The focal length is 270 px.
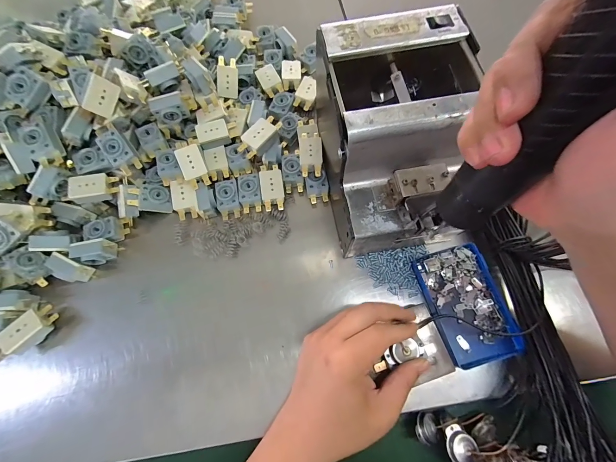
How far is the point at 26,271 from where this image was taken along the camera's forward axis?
29.9 cm

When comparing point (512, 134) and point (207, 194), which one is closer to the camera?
point (512, 134)

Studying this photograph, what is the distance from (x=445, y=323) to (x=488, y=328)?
0.042 meters

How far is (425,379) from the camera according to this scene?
0.814 feet

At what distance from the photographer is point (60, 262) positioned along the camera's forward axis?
0.300 meters

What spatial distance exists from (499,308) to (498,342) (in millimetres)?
34

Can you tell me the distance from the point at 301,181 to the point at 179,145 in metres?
0.151

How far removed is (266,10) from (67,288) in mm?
523

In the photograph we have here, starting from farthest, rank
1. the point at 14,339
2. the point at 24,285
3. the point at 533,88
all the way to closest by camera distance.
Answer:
the point at 24,285, the point at 14,339, the point at 533,88

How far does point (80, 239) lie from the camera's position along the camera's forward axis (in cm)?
32.3

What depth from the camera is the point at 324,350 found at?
218 mm

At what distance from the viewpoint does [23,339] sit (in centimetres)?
27.6

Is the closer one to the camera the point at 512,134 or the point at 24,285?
the point at 512,134

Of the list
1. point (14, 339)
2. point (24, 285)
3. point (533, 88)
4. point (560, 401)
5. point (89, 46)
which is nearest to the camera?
point (533, 88)

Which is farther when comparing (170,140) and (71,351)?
(170,140)

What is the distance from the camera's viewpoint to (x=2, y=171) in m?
0.303

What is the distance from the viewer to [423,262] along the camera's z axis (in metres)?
0.302

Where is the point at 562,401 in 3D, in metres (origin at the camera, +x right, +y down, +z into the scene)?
(0.216, 0.144, 0.231)

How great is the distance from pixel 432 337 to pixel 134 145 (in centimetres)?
39.4

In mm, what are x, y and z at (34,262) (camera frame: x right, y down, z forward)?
(-301, 34, 299)

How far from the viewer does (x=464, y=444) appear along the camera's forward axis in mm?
241

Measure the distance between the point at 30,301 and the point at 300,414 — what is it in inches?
12.45

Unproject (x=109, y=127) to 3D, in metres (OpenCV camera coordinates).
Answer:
(-0.228, -0.119, 0.312)
